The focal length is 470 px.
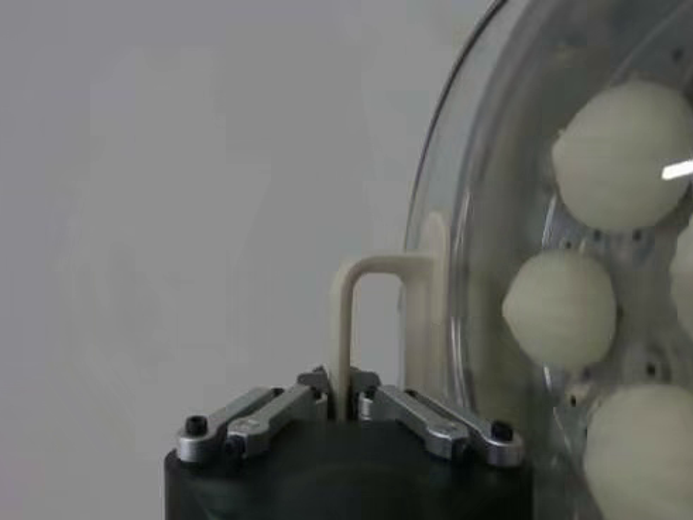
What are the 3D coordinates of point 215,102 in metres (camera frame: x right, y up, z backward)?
(-0.160, 0.191, -0.560)

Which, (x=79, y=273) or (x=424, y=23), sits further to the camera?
(x=424, y=23)

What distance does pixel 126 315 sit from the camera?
533 mm

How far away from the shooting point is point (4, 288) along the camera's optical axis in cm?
52.2

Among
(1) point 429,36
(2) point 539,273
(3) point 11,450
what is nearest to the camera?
(2) point 539,273

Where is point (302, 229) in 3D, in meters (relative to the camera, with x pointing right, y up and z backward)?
(-0.054, 0.037, -0.567)

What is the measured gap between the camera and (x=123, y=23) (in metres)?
0.558

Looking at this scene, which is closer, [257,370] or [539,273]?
[539,273]

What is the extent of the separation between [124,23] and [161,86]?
9.4cm

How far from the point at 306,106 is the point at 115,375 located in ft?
1.293

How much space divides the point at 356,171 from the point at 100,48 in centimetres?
34.8

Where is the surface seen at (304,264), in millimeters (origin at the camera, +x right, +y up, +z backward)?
(-52, -6, -563)

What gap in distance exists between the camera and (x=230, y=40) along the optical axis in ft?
1.870

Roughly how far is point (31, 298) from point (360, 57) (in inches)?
19.48

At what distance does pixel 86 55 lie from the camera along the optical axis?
551 mm

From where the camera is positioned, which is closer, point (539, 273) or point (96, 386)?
point (539, 273)

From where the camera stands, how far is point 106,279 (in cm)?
53.5

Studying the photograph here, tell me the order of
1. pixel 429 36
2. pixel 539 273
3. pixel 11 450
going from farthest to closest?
pixel 429 36
pixel 11 450
pixel 539 273

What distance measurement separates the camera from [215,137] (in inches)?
21.90

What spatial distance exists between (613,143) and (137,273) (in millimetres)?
491

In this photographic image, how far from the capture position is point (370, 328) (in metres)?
0.568

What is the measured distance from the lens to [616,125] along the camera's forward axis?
0.244m

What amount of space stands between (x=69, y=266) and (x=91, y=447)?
212 millimetres
